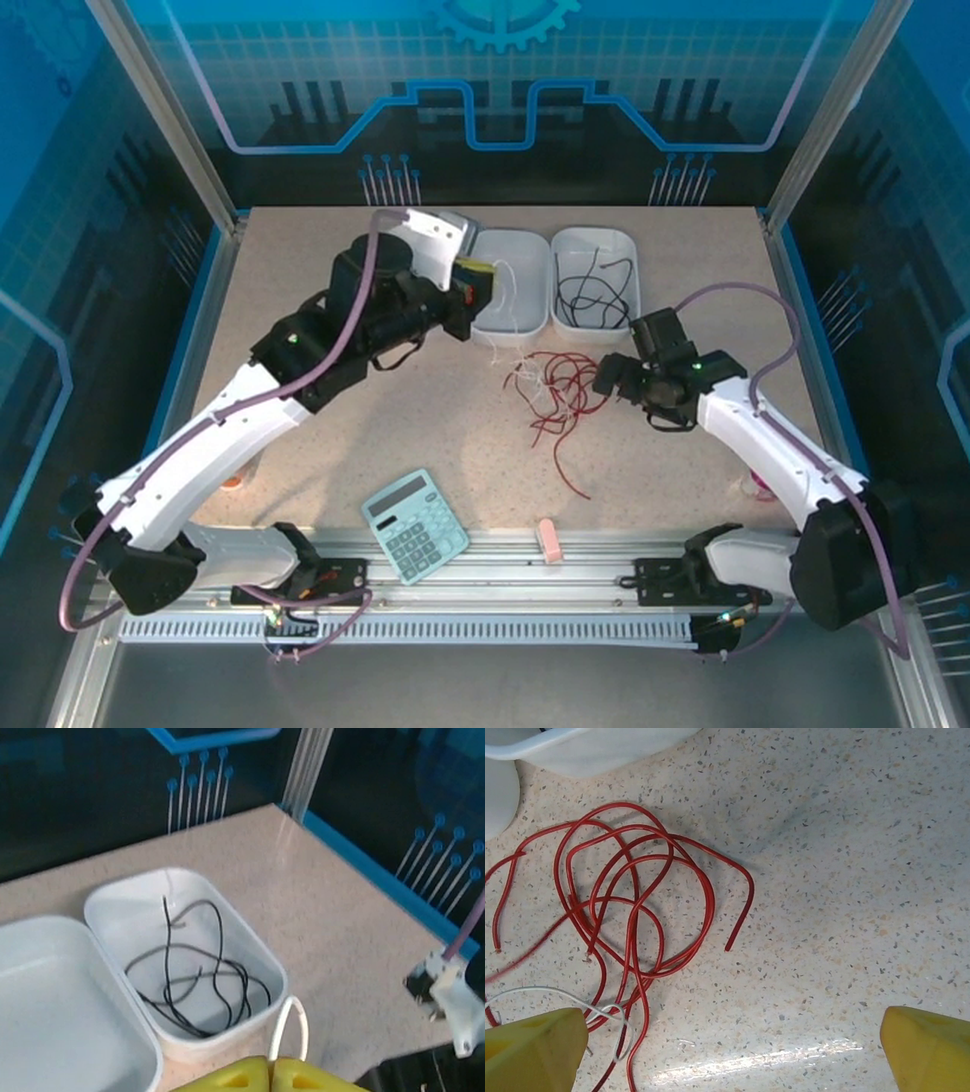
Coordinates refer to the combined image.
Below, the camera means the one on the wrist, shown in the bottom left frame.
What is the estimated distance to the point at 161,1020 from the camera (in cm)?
52.1

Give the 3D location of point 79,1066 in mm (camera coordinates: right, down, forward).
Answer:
(-164, 158, 470)

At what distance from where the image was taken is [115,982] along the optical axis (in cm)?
47.5

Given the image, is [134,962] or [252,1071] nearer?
[252,1071]

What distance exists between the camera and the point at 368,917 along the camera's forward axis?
0.715 m

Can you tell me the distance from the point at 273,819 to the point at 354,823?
14.9cm

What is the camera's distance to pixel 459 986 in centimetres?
33.3

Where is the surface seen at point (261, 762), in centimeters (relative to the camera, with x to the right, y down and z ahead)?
(3.4, -25.9, 80.8)

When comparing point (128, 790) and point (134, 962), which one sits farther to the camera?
point (128, 790)

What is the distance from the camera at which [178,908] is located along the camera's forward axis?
0.639m

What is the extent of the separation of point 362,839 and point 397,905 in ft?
0.519

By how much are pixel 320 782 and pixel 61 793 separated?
47.5 cm

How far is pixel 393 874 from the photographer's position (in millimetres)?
815

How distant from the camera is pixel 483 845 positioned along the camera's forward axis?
672mm

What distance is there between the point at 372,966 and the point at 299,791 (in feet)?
1.324

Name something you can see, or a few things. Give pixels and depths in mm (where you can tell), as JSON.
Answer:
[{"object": "trays", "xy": [28, 1012], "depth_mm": 501}, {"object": "black cable", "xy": [221, 952]}]

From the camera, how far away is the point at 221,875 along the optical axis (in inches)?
28.32

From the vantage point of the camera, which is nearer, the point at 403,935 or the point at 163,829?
the point at 403,935
